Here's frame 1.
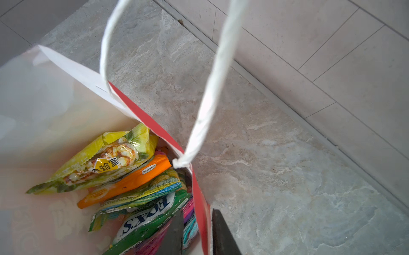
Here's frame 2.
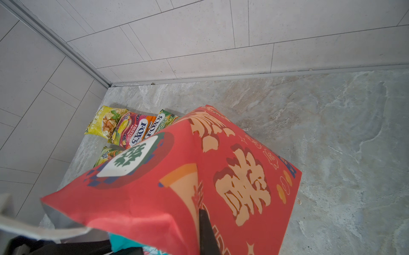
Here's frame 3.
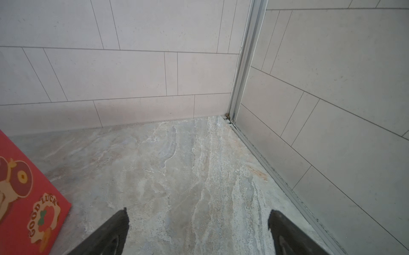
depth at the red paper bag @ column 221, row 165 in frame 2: 0.138 m
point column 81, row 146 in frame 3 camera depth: 0.373 m
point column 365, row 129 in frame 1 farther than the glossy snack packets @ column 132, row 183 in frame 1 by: 0.085 m
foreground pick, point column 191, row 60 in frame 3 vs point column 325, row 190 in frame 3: Point column 325, row 190 in frame 3
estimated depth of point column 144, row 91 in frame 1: 0.389 m
